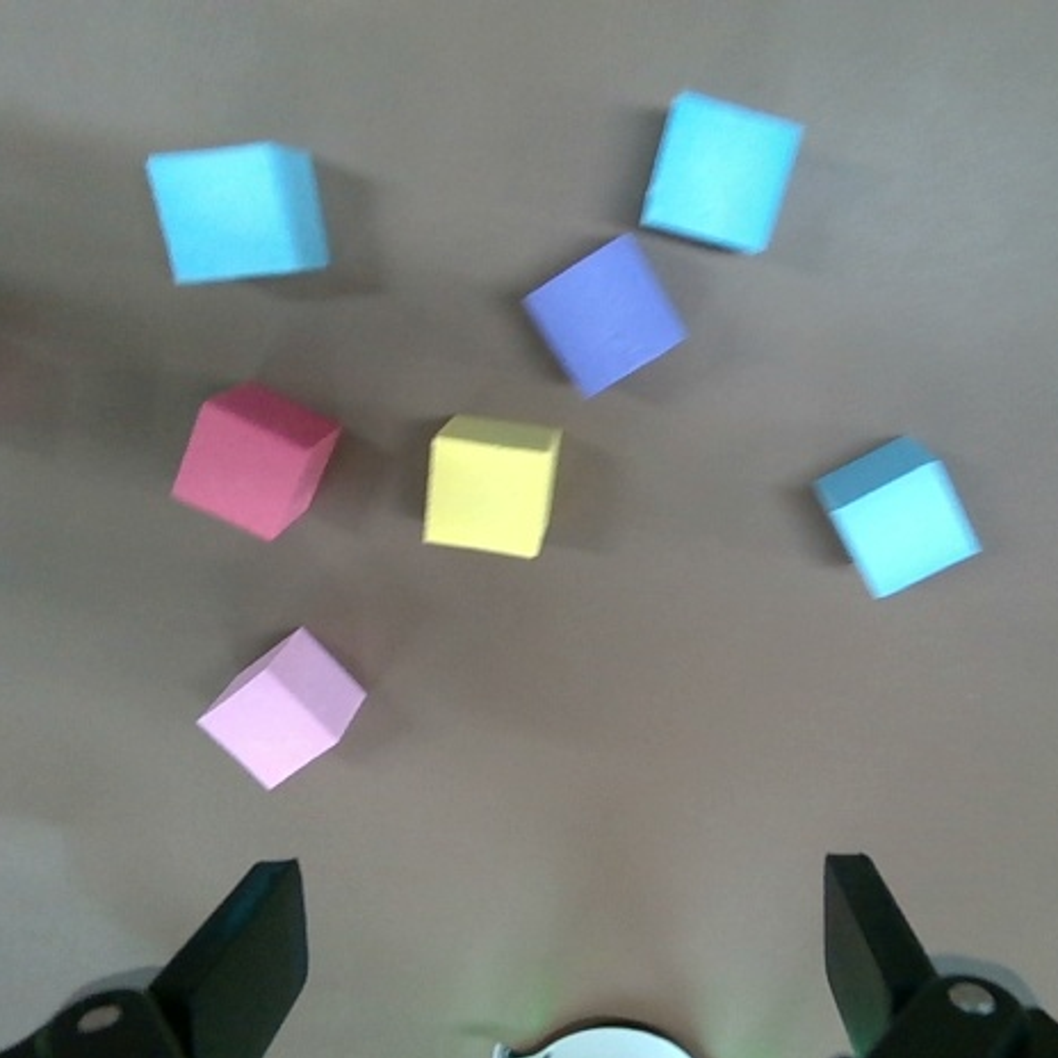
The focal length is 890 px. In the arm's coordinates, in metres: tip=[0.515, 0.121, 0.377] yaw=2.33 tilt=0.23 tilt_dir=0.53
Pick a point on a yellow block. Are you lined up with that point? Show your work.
Yellow block: pixel (493, 468)
Spot straight below the gripper: (632, 436)
Error right in the picture ≈ -0.073 m
Error up in the picture ≈ -0.004 m
Picture right, in the arm's axes = (cos(yaw), sin(yaw)) = (cos(2.33), sin(2.33)) = (-0.688, 0.725)
Picture up, in the arm's axes = (-sin(yaw), cos(yaw)) = (-0.725, -0.688)
Move = error right × picture right + error up × picture up = -0.073 × (-0.688, 0.725) + (-0.004) × (-0.725, -0.688) = (0.053, -0.050) m
New position = tip + move = (0.515, 0.121) + (0.053, -0.050) = (0.568, 0.071) m
Distance to move = √(0.053² + (-0.050)²) = 0.073 m
Lined up (within 0.02 m)? 0.073 ≥ 0.02, so no
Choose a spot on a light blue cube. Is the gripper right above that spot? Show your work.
Light blue cube: pixel (894, 507)
Spot straight below the gripper: (632, 436)
Error right in the picture ≈ 0.144 m
Error up in the picture ≈ -0.026 m
Picture right, in the arm's axes = (cos(yaw), sin(yaw)) = (cos(2.33), sin(2.33)) = (-0.688, 0.725)
Picture up, in the arm's axes = (-sin(yaw), cos(yaw)) = (-0.725, -0.688)
Move = error right × picture right + error up × picture up = 0.144 × (-0.688, 0.725) + (-0.026) × (-0.725, -0.688) = (-0.080, 0.122) m
New position = tip + move = (0.515, 0.121) + (-0.080, 0.122) = (0.435, 0.243) m
Distance to move = √((-0.080)² + 0.122²) = 0.146 m
Lined up (within 0.02 m)? 0.146 ≥ 0.02, so no
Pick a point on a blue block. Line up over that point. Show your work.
Blue block: pixel (240, 215)
Spot straight below the gripper: (632, 436)
Error right in the picture ≈ -0.191 m
Error up in the picture ≈ 0.124 m
Picture right, in the arm's axes = (cos(yaw), sin(yaw)) = (cos(2.33), sin(2.33)) = (-0.688, 0.725)
Picture up, in the arm's axes = (-sin(yaw), cos(yaw)) = (-0.725, -0.688)
Move = error right × picture right + error up × picture up = -0.191 × (-0.688, 0.725) + 0.124 × (-0.725, -0.688) = (0.042, -0.224) m
New position = tip + move = (0.515, 0.121) + (0.042, -0.224) = (0.557, -0.103) m
Distance to move = √(0.042² + (-0.224)²) = 0.228 m
Already lined up (within 0.02 m)? 0.228 ≥ 0.02, so no
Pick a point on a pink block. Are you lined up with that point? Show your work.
Pink block: pixel (286, 707)
Spot straight below the gripper: (632, 436)
Error right in the picture ≈ -0.204 m
Error up in the picture ≈ -0.148 m
Picture right, in the arm's axes = (cos(yaw), sin(yaw)) = (cos(2.33), sin(2.33)) = (-0.688, 0.725)
Picture up, in the arm's axes = (-sin(yaw), cos(yaw)) = (-0.725, -0.688)
Move = error right × picture right + error up × picture up = -0.204 × (-0.688, 0.725) + (-0.148) × (-0.725, -0.688) = (0.248, -0.046) m
New position = tip + move = (0.515, 0.121) + (0.248, -0.046) = (0.763, 0.075) m
Distance to move = √(0.248² + (-0.046)²) = 0.252 m
Lined up (within 0.02 m)? 0.252 ≥ 0.02, so no
